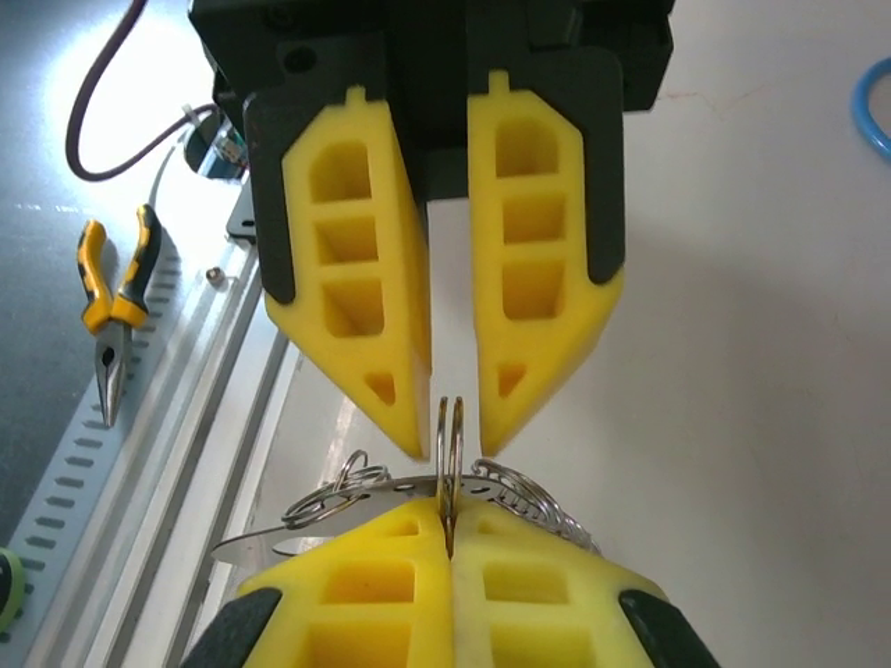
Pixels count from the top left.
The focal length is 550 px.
The distance from the fingertips to the stethoscope at column 865, row 84 is 44.8 cm.
